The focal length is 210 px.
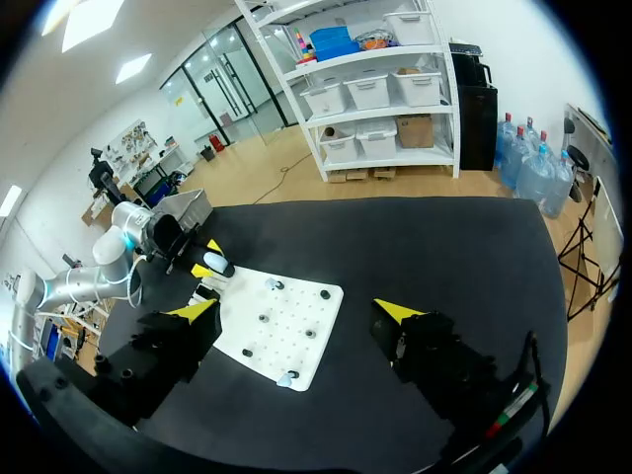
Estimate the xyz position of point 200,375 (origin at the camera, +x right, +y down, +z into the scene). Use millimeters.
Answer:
(-175, 249, 260)

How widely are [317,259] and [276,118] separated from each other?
371.9cm

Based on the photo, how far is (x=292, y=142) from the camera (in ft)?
9.22

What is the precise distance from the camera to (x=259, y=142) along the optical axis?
133.18 inches

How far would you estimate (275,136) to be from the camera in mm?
3282

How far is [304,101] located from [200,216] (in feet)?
9.79

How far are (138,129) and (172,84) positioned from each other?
1.24 m

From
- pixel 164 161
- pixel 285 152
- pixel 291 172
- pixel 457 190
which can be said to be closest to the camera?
pixel 457 190

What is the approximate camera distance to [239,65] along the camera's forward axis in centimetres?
259.7

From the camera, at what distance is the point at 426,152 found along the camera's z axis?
135.9cm

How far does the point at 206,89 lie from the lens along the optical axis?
124.57 inches

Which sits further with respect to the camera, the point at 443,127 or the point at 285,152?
the point at 285,152

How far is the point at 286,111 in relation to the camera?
10.636ft

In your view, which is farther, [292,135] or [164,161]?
[164,161]

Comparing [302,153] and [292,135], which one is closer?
[302,153]

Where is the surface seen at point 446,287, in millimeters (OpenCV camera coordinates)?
(194, 78, 226)

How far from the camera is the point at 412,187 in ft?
4.59

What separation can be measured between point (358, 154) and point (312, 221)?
4.527 ft

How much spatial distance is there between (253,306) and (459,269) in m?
0.32

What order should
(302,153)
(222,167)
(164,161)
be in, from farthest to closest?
(164,161) → (222,167) → (302,153)

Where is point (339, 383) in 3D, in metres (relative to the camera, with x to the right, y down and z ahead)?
(0.044, 0.187, 0.202)

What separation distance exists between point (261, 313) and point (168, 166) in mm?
4659

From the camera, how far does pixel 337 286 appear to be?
0.956 feet
